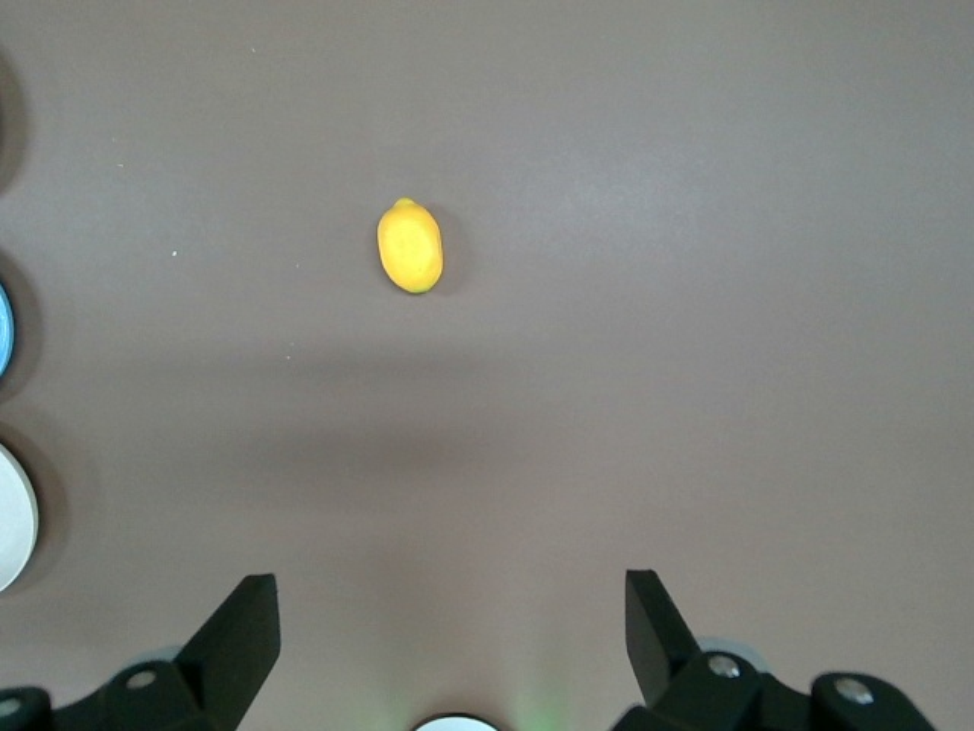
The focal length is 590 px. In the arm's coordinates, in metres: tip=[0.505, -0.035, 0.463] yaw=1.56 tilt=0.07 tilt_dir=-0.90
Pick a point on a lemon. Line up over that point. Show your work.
Lemon: pixel (411, 247)
Where the gripper would land: (498, 354)
Gap right in the image ≈ -0.078 m
Gap up in the image ≈ 0.111 m
Image right, in the arm's axes = (cos(yaw), sin(yaw)) = (cos(1.56), sin(1.56)) = (0.011, 1.000)
Image up, in the arm's axes = (-sin(yaw), cos(yaw)) = (-1.000, 0.011)
Move = gap right × image right + gap up × image up = -0.078 × (0.011, 1.000) + 0.111 × (-1.000, 0.011) = (-0.112, -0.077) m
Target = tip + move = (0.505, -0.035) + (-0.112, -0.077) = (0.393, -0.112) m
Length of the move = √((-0.112)² + (-0.077)²) = 0.136 m
Lined up before the move (within 0.02 m)? 0.136 ≥ 0.02, so no
